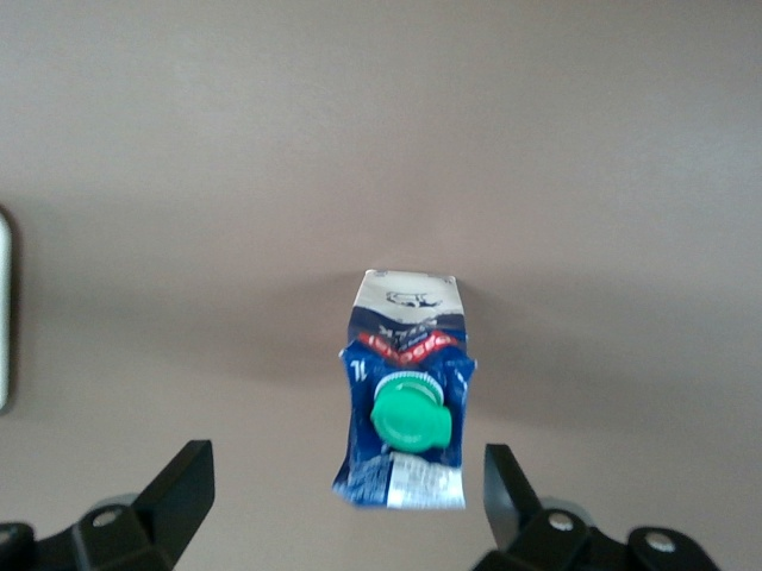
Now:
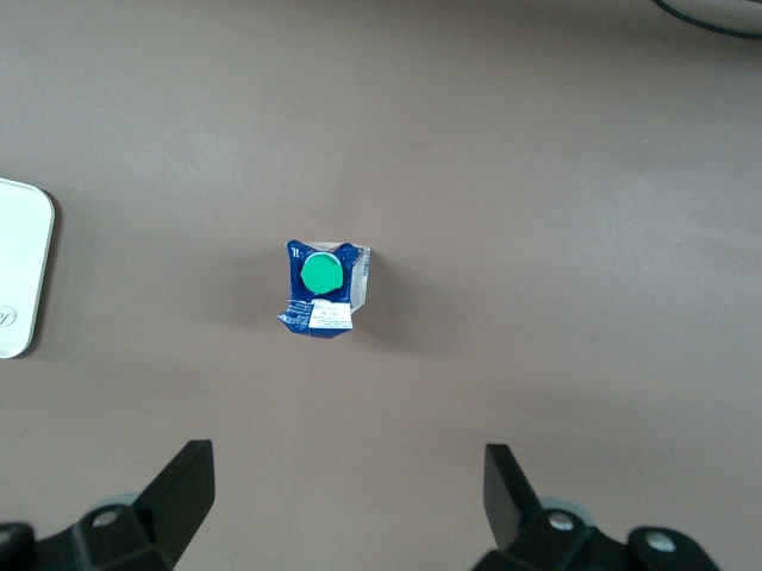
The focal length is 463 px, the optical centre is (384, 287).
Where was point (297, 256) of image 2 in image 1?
[362, 377]
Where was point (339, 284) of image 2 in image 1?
[445, 441]
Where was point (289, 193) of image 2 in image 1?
[334, 198]
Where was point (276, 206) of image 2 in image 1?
[315, 217]
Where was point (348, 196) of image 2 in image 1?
[422, 202]
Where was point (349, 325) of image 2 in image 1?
[460, 502]
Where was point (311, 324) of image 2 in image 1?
[391, 497]
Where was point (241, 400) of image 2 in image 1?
[279, 474]
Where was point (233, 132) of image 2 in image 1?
[246, 106]
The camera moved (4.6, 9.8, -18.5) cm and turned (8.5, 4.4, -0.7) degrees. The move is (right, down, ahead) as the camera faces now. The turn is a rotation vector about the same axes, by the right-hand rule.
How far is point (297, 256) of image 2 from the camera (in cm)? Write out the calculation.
Same point in image 1: (362, 377)
Lens distortion: small
Corrected for the turn = (362, 377) rotated by (-8.5, -4.4, 0.7) degrees = (323, 451)
Shift in y = 451 - 256 = 195 px
Pixels from centre = 451 - 287 = 164 px
Depth = (focal length * move down - pixels from centre * move ahead) / shift = (463 * 9.8 - 164 * (-18.5)) / 195 = (4537.4 - (-3034)) / 195 = 7571.4 / 195 = 38.8 cm
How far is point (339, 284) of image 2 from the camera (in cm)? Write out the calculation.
Same point in image 1: (445, 441)
Lens distortion: small
Corrected for the turn = (445, 441) rotated by (-8.5, -4.4, 0.7) degrees = (409, 521)
Shift in y = 521 - 284 = 237 px
Pixels from centre = 521 - 287 = 234 px
Depth = (focal length * move down - pixels from centre * move ahead) / shift = (463 * 9.8 - 234 * (-18.5)) / 237 = (4537.4 - (-4329)) / 237 = 8866.4 / 237 = 37.4 cm
